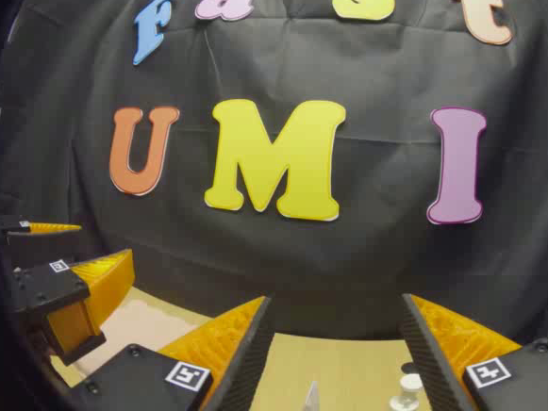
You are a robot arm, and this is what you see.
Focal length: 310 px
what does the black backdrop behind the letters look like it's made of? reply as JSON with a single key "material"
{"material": "fabric"}
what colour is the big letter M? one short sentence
The letter M is yellow.
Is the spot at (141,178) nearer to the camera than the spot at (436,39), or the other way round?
The spot at (436,39).
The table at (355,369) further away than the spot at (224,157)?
No.
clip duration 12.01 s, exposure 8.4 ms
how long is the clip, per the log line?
12.01 s
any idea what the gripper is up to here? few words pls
unclear, gripper open near table
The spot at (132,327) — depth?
76.1 cm.
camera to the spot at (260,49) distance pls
75.3 cm.
